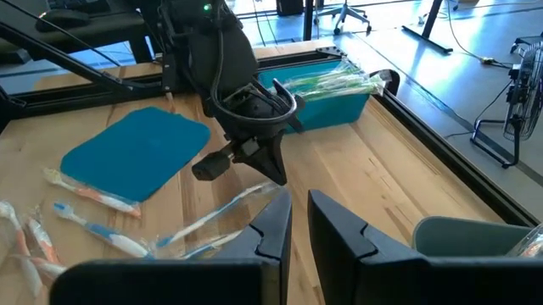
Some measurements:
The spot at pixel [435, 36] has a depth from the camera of 294 centimetres.
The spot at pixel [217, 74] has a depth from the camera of 26 centimetres.
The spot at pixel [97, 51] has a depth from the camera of 69 centimetres.
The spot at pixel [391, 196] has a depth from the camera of 39 centimetres.
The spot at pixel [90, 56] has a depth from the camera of 74 centimetres.
